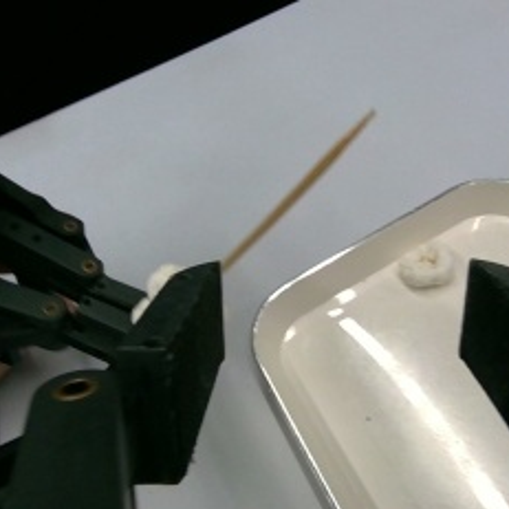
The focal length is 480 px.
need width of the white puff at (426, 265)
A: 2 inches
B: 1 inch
B
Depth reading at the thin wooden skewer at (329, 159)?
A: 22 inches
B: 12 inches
B
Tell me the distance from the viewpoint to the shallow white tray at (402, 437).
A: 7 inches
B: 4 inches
A
